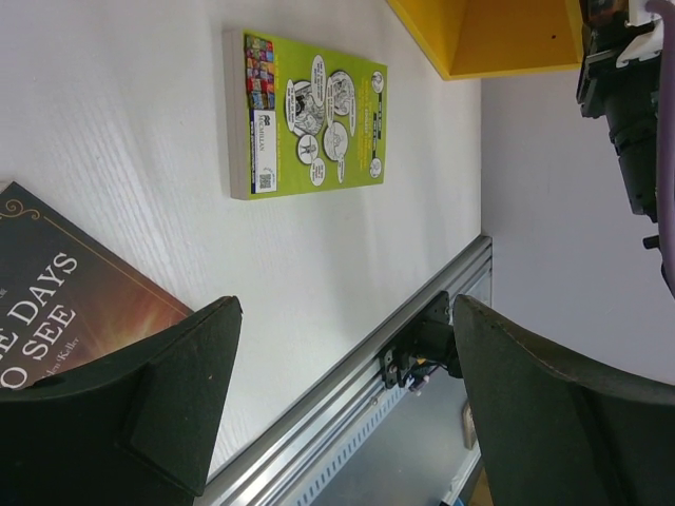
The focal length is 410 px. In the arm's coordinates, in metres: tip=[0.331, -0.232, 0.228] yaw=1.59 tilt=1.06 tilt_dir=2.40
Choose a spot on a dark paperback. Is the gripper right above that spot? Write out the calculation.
Dark paperback: pixel (76, 305)
Spot straight below the gripper: (111, 246)
Offset right in the image ≈ -0.029 m
Offset up in the image ≈ -0.033 m
Image right, in the arm's axes = (cos(yaw), sin(yaw)) = (cos(1.59), sin(1.59)) = (-0.019, 1.000)
Image up, in the arm's axes = (-sin(yaw), cos(yaw)) = (-1.000, -0.019)
Move = offset right × image right + offset up × image up = -0.029 × (-0.019, 1.000) + (-0.033) × (-1.000, -0.019) = (0.034, -0.028) m
Goal = tip + move = (0.331, -0.232) + (0.034, -0.028) = (0.365, -0.260) m
Length of the move = √(0.034² + (-0.028)²) = 0.044 m
Lined up (within 0.02 m)? 0.044 ≥ 0.02, so no
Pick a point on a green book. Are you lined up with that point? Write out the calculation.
Green book: pixel (306, 104)
Spot straight below the gripper: (111, 246)
Offset right in the image ≈ 0.166 m
Offset up in the image ≈ 0.109 m
Image right, in the arm's axes = (cos(yaw), sin(yaw)) = (cos(1.59), sin(1.59)) = (-0.019, 1.000)
Image up, in the arm's axes = (-sin(yaw), cos(yaw)) = (-1.000, -0.019)
Move = offset right × image right + offset up × image up = 0.166 × (-0.019, 1.000) + 0.109 × (-1.000, -0.019) = (-0.112, 0.164) m
Goal = tip + move = (0.331, -0.232) + (-0.112, 0.164) = (0.219, -0.068) m
Length of the move = √((-0.112)² + 0.164²) = 0.199 m
Lined up (within 0.02 m)? 0.199 ≥ 0.02, so no
